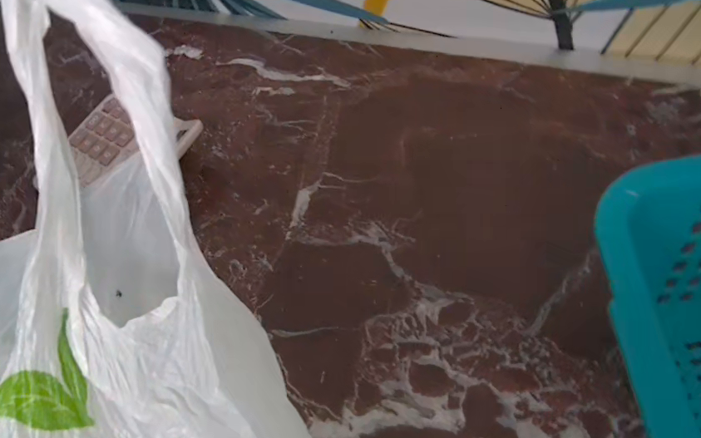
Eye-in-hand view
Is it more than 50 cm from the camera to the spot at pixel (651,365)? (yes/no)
no
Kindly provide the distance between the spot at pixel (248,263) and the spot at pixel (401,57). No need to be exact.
21 cm
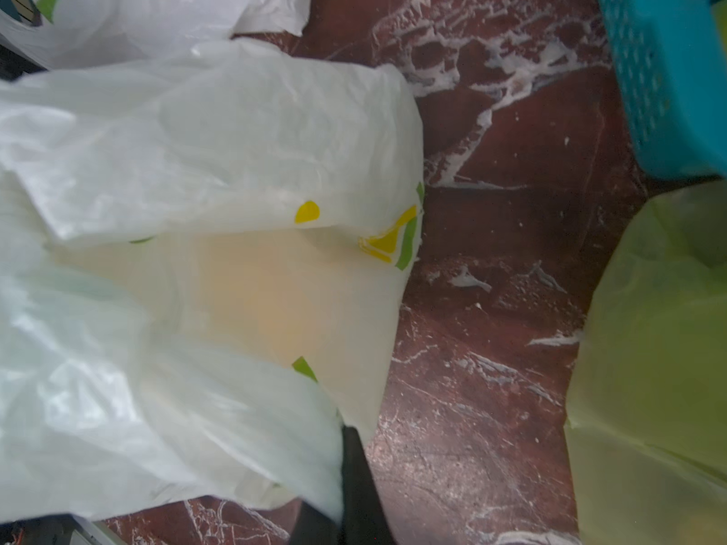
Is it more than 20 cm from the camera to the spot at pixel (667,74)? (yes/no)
no
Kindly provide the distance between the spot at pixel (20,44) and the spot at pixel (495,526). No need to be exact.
55 cm
